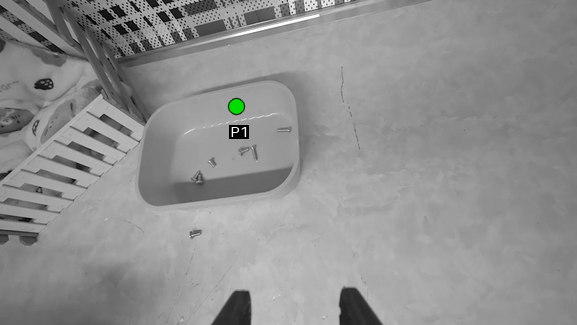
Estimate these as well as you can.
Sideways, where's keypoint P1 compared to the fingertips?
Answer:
Left by 3.6 in
